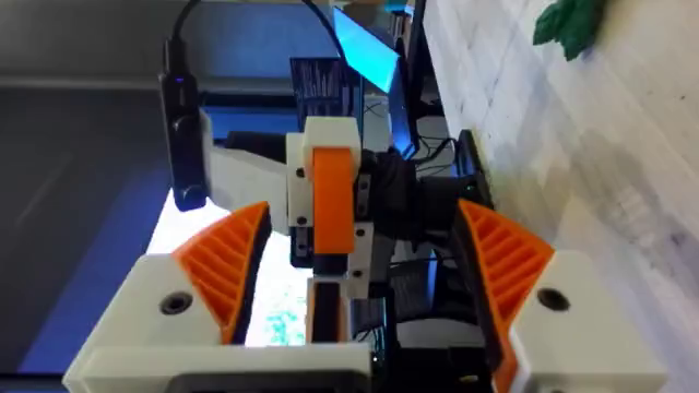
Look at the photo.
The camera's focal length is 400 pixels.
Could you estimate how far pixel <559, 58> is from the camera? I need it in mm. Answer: 289 mm
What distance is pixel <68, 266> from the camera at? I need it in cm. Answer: 242.4 cm
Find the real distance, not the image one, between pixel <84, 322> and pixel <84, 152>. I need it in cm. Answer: 137.3 cm
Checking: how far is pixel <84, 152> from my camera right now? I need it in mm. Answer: 2978 mm
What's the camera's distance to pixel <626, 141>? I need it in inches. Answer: 8.5 in
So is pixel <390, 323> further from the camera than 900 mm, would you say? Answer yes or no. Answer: Yes
